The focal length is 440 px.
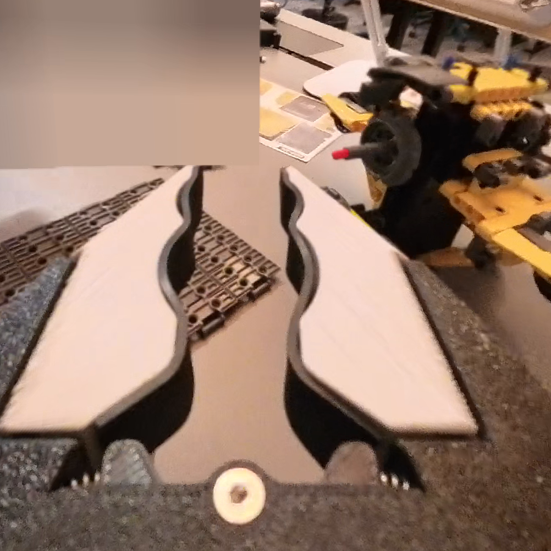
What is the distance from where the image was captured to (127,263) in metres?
0.092

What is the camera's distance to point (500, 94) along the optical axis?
0.725 feet

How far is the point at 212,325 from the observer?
235mm

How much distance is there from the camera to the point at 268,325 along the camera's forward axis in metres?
0.246

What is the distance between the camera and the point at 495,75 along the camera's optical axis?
0.753 ft

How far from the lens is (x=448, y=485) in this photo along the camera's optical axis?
0.063m

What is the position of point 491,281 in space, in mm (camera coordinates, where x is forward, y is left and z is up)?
(301, -139, 0)

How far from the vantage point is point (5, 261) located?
0.238m

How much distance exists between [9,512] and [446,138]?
231 mm

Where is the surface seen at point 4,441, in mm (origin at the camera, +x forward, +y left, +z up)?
(63, 38, -22)

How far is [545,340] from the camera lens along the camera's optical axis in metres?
0.273

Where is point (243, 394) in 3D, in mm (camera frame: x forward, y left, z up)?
(217, 16, -53)

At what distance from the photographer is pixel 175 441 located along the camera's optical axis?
0.644 ft
